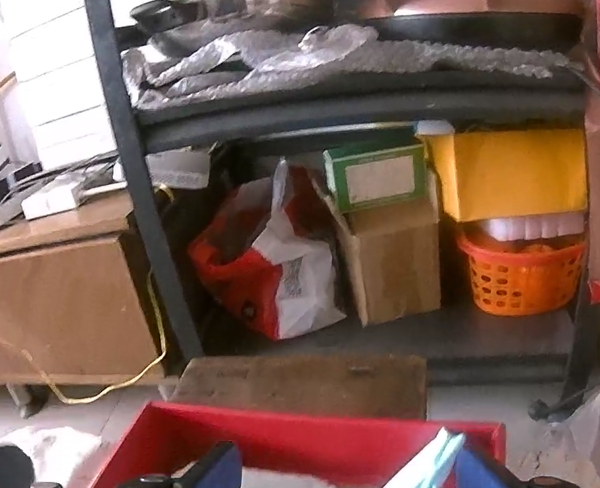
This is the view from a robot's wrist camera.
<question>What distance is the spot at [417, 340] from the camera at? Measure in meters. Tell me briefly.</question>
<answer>The distance from the camera to the spot at [417, 340] is 0.708m.</answer>
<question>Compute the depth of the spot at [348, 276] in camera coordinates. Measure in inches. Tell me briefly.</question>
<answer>The range from the camera to the spot at [348, 276] is 29.4in.</answer>
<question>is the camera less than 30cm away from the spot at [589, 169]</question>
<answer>no</answer>
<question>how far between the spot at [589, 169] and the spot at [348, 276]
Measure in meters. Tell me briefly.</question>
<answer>A straight line from the spot at [589, 169] to the spot at [348, 276] would be 0.385m long.</answer>
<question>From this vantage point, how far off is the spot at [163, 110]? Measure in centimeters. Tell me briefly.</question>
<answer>The camera is separated from the spot at [163, 110] by 55.6cm.</answer>
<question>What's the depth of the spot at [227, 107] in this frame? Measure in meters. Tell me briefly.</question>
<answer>The z-distance from the camera to the spot at [227, 107] is 0.551m.</answer>
